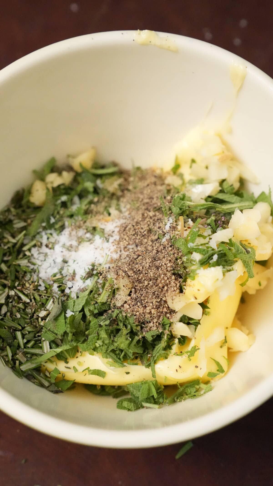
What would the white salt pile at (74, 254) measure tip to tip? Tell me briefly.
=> It's about 0.038 m long.
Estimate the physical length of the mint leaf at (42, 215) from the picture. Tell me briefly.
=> around 0.020 m
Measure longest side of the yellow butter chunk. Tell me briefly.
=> close to 0.074 m
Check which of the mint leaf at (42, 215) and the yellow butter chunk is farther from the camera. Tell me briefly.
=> The mint leaf is more distant.
